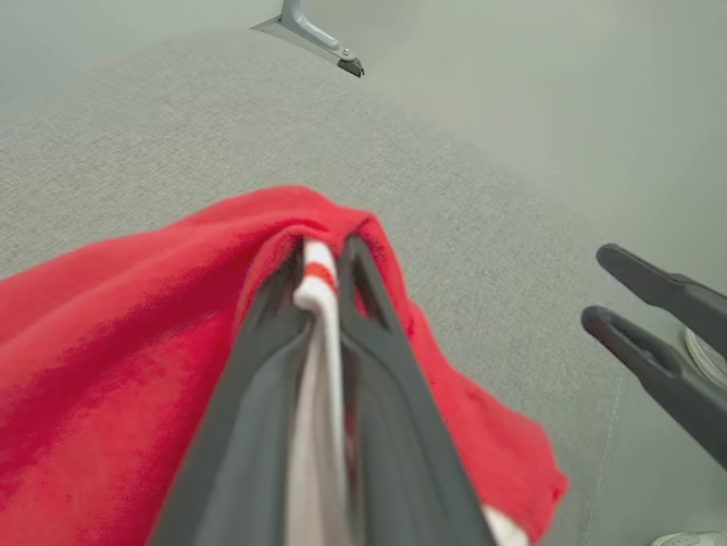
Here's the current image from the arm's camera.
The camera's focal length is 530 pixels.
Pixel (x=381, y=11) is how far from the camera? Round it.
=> I'd estimate 146 centimeters.
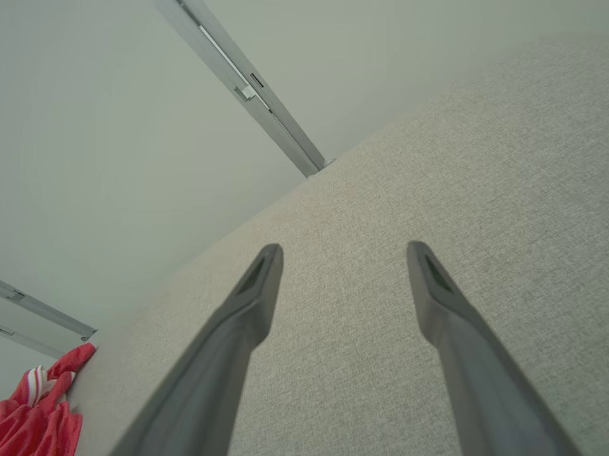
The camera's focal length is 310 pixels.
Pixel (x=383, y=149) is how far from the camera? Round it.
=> I'd estimate 37 centimeters.
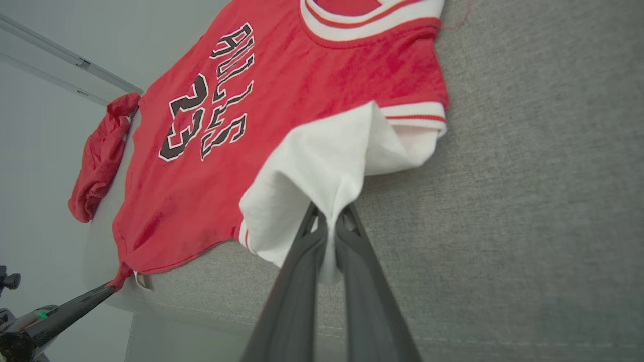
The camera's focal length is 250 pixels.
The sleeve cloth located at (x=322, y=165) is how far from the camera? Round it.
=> I'd estimate 9 centimeters.
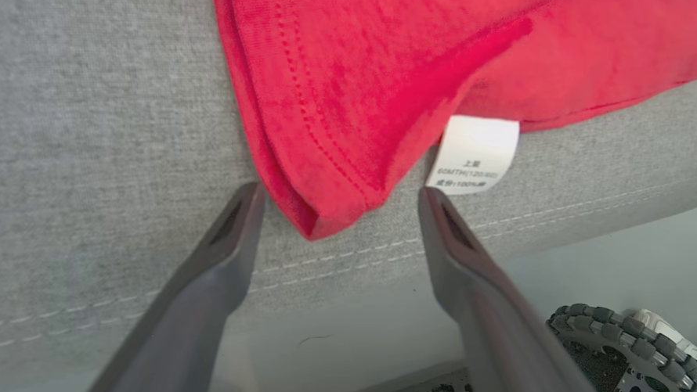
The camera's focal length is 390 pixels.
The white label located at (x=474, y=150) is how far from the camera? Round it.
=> I'd estimate 13 centimeters.
